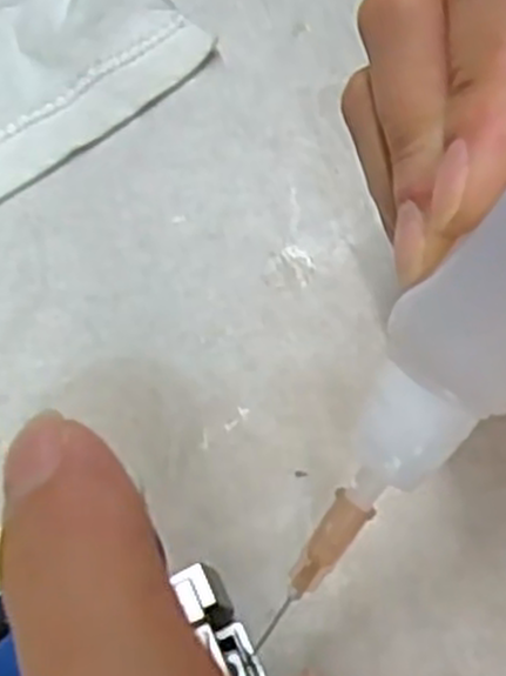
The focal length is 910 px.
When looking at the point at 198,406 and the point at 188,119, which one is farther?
the point at 188,119

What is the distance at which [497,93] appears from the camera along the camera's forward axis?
0.401ft

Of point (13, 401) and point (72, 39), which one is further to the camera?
point (72, 39)

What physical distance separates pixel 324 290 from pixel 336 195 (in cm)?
2.6

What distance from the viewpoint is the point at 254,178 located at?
0.685 feet

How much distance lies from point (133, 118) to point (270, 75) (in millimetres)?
36

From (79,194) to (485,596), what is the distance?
0.122m

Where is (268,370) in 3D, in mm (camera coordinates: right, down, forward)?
(3, 6, 182)

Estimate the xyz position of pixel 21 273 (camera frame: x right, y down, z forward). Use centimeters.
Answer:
(-5.0, -1.5, 20.2)

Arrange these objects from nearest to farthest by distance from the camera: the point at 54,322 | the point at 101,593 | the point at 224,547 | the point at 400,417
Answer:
the point at 101,593, the point at 400,417, the point at 224,547, the point at 54,322

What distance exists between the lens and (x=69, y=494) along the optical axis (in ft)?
0.305

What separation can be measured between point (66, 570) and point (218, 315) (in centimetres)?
10.7

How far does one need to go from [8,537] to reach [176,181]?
0.131 meters

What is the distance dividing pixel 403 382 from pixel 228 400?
54mm

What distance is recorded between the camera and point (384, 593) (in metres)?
0.159

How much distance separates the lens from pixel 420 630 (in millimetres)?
155

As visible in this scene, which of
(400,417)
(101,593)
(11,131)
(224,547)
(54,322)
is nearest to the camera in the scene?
(101,593)

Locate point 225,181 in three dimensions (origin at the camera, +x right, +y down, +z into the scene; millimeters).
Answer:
(-6, -36, 209)

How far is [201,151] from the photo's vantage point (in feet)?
0.703

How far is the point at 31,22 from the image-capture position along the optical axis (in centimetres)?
23.9

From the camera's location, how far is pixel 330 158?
20.9 centimetres

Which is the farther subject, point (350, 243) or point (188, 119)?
point (188, 119)

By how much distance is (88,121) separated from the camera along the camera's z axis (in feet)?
0.720
